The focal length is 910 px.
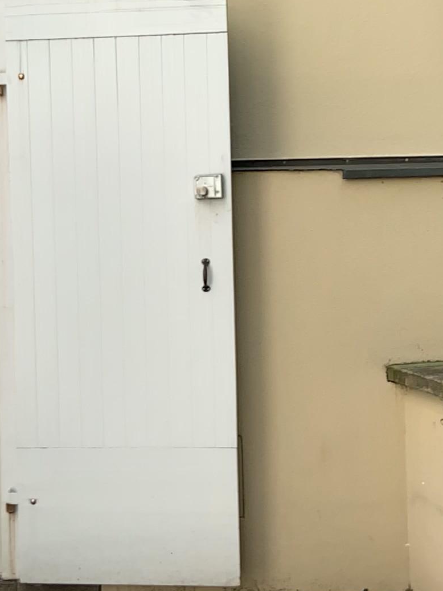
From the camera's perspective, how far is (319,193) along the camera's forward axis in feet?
10.7

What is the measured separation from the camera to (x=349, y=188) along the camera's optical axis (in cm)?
327

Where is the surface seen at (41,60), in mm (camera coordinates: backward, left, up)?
(-3071, 617, 805)

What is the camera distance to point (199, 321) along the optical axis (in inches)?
123

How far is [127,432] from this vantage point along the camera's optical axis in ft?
10.4

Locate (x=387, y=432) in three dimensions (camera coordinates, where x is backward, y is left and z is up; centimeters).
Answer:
(-334, -60, -49)

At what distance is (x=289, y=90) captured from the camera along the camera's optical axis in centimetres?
333

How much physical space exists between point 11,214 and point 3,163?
18cm

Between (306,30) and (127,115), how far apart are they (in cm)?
78

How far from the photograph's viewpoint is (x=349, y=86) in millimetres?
3343

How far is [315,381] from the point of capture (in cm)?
331

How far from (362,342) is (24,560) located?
1421mm

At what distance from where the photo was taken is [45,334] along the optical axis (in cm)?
316

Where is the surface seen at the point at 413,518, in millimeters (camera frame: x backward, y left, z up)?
(-3306, -682, -789)

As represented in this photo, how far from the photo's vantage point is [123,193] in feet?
10.1

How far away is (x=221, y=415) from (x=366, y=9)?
1.58 m
